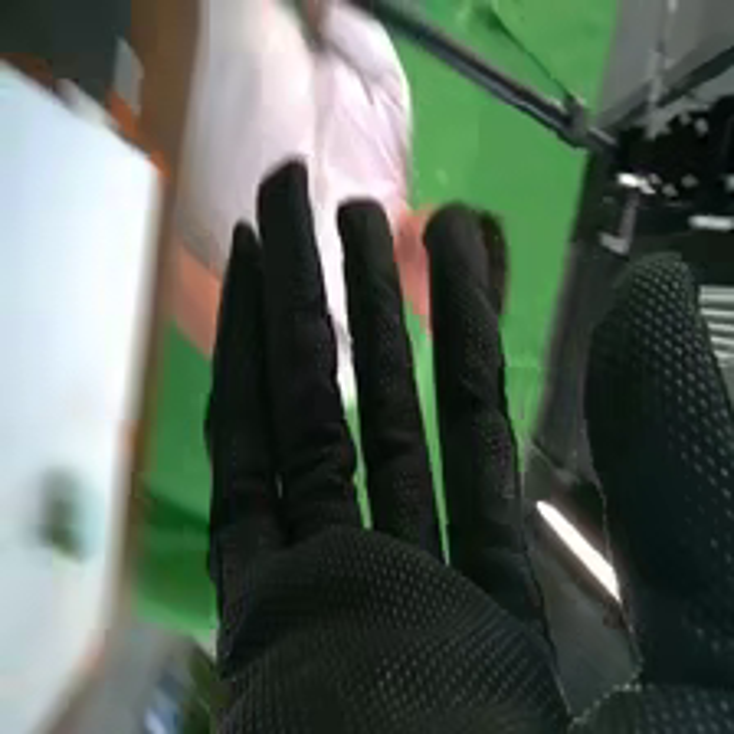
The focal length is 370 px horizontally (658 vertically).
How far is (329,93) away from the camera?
0.77m

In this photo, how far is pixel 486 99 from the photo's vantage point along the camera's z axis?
1330mm

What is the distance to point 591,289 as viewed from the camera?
2769mm

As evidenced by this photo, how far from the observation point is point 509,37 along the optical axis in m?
1.30

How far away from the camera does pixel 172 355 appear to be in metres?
1.18

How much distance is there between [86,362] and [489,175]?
1349 millimetres

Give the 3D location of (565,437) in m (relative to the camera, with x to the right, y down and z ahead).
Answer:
(1.486, 0.314, 2.815)

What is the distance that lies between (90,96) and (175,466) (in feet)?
3.58

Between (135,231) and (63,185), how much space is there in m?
0.10

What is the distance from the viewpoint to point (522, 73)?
1315mm

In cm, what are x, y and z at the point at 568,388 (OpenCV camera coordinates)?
(153.0, 10.4, 284.9)

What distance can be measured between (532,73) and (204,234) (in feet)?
3.88

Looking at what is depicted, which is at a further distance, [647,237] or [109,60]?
[647,237]

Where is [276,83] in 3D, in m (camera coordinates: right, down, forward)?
(-0.174, -0.293, 0.684)

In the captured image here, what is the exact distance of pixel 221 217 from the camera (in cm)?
67.8

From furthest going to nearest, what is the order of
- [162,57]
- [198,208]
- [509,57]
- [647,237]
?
[647,237], [509,57], [198,208], [162,57]

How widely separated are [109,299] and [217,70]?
0.40 m

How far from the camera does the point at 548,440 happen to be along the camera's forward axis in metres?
2.93

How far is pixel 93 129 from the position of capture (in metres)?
0.27

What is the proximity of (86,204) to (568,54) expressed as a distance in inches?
59.48

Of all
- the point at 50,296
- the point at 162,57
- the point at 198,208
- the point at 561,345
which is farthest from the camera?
the point at 561,345

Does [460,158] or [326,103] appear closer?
[326,103]

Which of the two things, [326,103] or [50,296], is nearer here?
[50,296]
